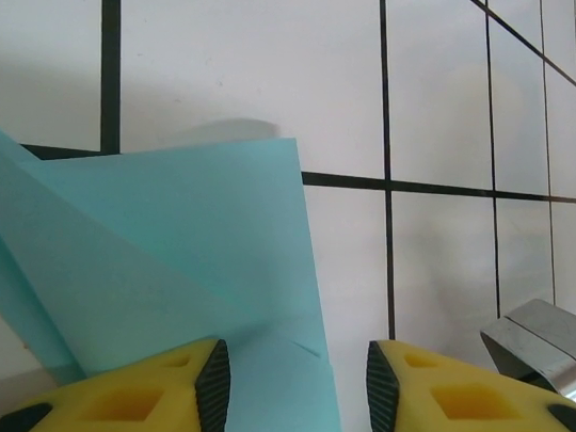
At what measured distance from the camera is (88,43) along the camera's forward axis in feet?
0.273

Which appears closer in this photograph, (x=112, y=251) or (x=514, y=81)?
(x=112, y=251)

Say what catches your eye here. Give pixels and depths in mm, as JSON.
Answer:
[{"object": "white grid table", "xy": [252, 43], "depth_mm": 112}, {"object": "paper plane", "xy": [166, 256], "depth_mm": 93}]

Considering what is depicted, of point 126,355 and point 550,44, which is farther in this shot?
point 550,44

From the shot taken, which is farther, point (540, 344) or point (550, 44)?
point (550, 44)

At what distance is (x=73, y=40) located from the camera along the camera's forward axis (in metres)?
0.081

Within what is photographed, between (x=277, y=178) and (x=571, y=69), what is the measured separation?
351 millimetres

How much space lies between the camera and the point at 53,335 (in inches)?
3.08

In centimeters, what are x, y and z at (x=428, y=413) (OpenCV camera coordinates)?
(2.1, 2.9, 6.3)

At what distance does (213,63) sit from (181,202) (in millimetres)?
36

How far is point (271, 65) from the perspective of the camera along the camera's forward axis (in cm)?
11.6

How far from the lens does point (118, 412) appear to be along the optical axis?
0.243 ft

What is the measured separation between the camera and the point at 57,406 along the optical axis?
6.5cm

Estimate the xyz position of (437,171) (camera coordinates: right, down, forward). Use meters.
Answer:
(0.065, -0.019, 0.180)

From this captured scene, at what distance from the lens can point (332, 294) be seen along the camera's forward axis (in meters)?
0.132

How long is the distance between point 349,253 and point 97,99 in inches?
3.41

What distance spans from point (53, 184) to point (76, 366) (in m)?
0.035

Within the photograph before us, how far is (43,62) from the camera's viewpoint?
78mm
